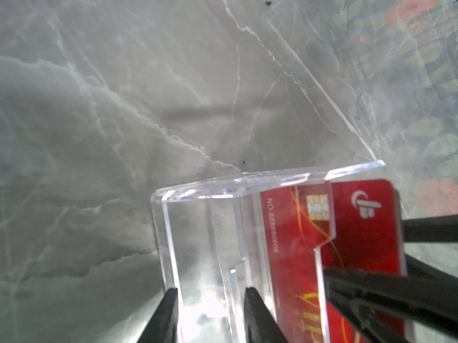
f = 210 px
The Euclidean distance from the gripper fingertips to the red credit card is 5.9 centimetres.
